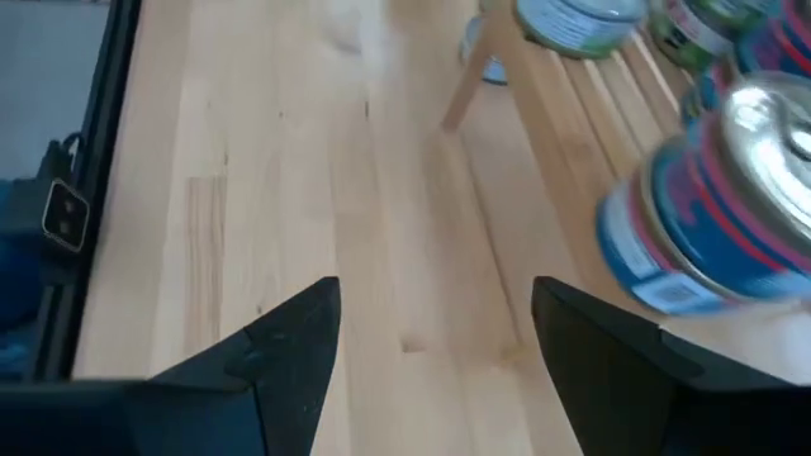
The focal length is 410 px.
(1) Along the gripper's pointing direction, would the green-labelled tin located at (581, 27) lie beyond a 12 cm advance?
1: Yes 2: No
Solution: 1
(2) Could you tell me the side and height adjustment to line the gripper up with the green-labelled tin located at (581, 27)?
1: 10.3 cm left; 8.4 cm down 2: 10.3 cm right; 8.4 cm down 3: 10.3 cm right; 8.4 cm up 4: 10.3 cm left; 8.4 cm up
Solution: 3
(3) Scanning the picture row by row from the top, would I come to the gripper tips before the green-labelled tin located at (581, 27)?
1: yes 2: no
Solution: 2
